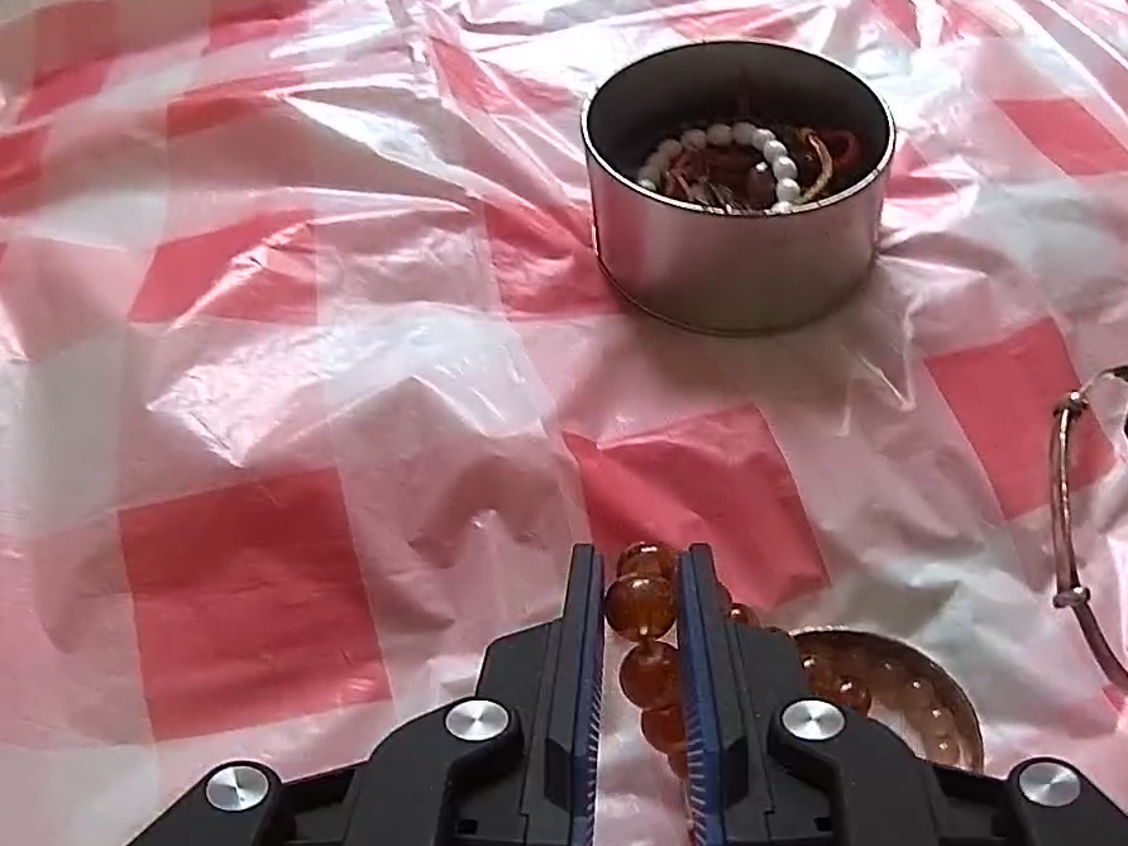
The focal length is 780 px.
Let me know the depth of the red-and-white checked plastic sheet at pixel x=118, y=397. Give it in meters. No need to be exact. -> Around 0.17 meters
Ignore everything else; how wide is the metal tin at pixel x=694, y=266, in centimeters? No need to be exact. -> Around 9 centimeters
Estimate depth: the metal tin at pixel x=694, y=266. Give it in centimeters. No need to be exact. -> Around 22 centimeters
